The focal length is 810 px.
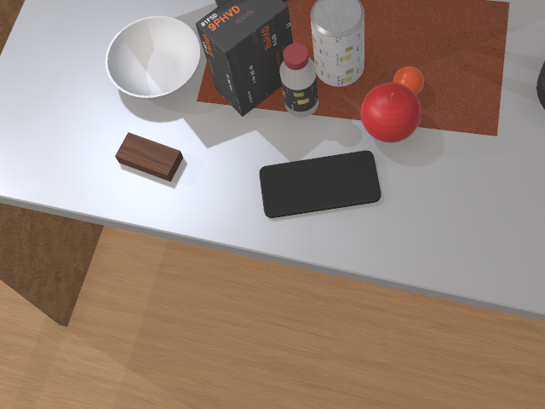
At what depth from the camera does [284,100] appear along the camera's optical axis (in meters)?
1.062

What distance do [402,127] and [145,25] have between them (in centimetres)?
39.0

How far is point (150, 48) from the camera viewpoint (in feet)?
3.728

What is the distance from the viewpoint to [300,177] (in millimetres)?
1033

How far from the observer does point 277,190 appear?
102.9 centimetres

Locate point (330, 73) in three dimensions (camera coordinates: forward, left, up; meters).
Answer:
(1.057, -0.076, 0.170)

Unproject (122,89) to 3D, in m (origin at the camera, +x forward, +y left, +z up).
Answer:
(1.075, 0.199, 0.153)

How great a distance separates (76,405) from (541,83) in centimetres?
121.2

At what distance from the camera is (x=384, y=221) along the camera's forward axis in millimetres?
1007

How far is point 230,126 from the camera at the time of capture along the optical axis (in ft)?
3.548

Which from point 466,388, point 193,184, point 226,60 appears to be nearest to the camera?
point 226,60

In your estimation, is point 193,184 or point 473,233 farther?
point 193,184

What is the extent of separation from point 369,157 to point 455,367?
83.2 cm

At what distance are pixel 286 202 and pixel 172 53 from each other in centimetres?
28.3

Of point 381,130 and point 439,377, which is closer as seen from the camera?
point 381,130

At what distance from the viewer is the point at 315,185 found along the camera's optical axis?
1026 millimetres

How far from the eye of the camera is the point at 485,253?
978 mm
